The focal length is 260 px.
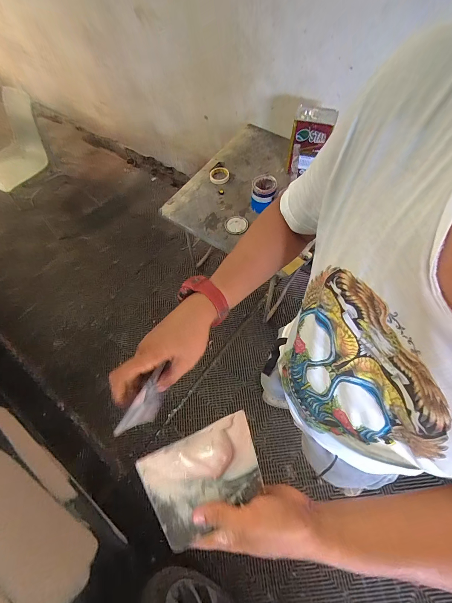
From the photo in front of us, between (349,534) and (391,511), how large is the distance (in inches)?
2.23

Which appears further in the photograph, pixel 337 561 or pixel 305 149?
pixel 305 149

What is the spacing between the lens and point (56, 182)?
2062 mm

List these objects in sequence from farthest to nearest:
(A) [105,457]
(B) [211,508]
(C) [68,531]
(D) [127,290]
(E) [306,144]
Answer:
(D) [127,290] → (A) [105,457] → (E) [306,144] → (C) [68,531] → (B) [211,508]

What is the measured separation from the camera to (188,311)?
35.4 centimetres

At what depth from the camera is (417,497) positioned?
0.972 ft

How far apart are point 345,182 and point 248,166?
120.6 cm

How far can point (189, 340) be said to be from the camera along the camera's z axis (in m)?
0.345

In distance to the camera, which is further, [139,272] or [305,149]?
[139,272]

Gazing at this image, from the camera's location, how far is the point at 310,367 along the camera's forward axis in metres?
0.378

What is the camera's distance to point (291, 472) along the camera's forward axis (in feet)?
4.107

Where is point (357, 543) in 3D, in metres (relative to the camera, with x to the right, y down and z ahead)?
(0.133, 0.244, 0.264)

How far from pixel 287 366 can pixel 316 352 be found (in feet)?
0.353

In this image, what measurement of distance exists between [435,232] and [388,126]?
103 millimetres

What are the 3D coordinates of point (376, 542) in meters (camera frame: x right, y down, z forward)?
(0.152, 0.243, 0.264)

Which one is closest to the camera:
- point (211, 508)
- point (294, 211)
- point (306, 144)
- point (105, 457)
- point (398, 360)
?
point (398, 360)

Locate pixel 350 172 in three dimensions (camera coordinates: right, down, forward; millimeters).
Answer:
(127, -132, 267)

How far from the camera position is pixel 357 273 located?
10.36 inches

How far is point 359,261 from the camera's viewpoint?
26.0 cm

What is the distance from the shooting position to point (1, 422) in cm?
104.5

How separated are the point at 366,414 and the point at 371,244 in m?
0.206

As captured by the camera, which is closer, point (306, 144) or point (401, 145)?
point (401, 145)

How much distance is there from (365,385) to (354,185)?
0.718ft
